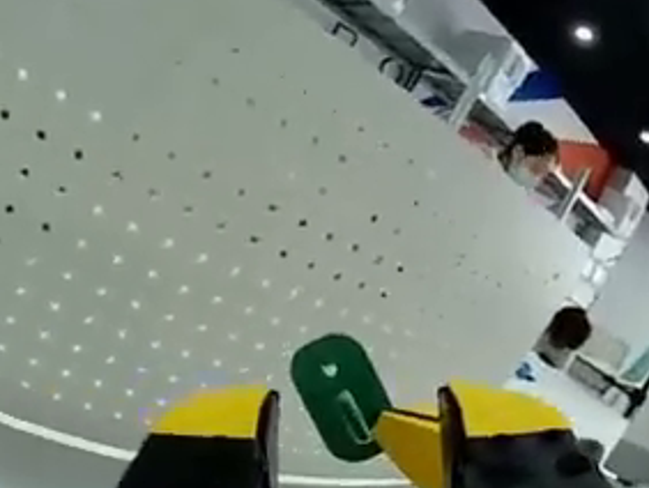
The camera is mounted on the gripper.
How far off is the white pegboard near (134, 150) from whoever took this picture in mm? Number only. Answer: 269
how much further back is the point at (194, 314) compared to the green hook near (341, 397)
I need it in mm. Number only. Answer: 187
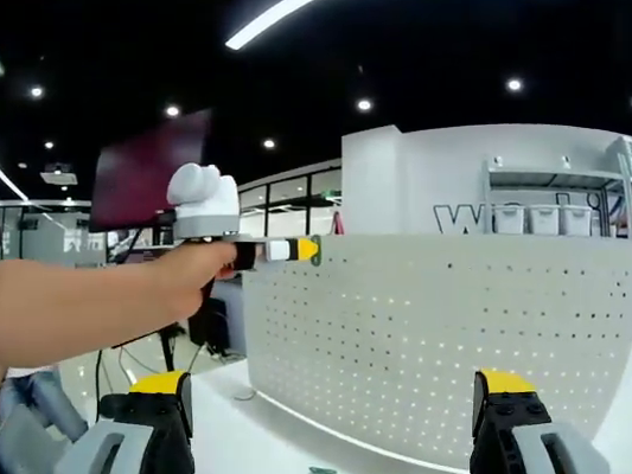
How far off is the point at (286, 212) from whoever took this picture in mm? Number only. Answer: 4591
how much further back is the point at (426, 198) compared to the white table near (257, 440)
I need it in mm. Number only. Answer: 2250
